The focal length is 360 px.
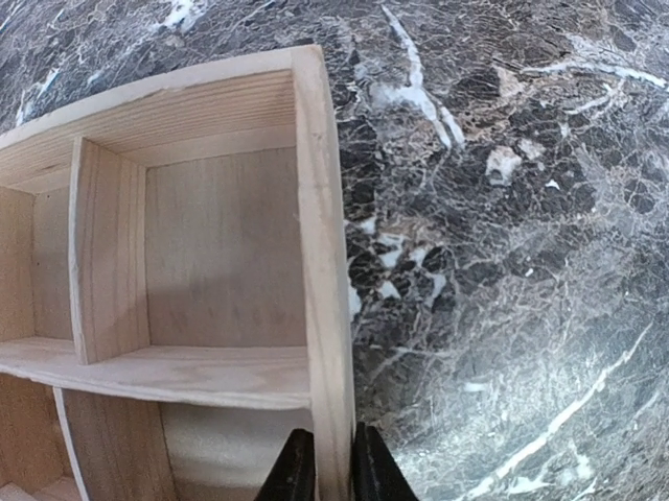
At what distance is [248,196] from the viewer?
12.3 cm

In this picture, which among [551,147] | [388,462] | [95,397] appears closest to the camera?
[388,462]

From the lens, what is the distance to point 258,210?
0.402ft

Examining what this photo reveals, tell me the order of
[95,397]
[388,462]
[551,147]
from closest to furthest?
[388,462] → [95,397] → [551,147]

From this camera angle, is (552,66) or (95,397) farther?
(552,66)

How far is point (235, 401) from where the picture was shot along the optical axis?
0.234 feet

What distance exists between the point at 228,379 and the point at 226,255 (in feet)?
0.168

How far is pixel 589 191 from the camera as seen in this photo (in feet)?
0.377

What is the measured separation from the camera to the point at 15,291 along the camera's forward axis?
0.123 meters

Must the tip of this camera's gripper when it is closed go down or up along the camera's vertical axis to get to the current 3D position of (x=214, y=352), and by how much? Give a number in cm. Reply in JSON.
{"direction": "up", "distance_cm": 1.8}

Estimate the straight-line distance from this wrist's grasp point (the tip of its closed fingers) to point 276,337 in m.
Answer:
0.042

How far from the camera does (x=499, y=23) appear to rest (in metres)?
0.122

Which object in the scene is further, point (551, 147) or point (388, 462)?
point (551, 147)

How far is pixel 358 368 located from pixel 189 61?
0.144 metres

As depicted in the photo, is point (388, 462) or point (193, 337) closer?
point (388, 462)

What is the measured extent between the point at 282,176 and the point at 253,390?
74 mm

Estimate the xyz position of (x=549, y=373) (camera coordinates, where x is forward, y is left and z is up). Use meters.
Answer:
(0.113, -0.085, -0.046)

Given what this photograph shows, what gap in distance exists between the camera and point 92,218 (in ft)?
0.318

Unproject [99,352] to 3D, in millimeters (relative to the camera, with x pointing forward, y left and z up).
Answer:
(95, 72, -32)

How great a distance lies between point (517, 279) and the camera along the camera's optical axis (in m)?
0.117

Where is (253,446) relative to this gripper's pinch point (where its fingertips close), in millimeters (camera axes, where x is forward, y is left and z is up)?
(29, 29, -21)

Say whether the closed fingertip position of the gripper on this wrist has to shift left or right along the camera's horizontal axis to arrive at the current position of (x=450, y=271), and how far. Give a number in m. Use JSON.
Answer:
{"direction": "right", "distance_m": 0.041}

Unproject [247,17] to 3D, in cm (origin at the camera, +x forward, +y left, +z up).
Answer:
(13.3, 3.5, 10.4)

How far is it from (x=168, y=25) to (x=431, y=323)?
0.175 m

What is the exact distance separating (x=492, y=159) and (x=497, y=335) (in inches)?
2.53

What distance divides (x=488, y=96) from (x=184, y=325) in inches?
5.69

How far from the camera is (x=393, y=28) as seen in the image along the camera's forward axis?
126 millimetres
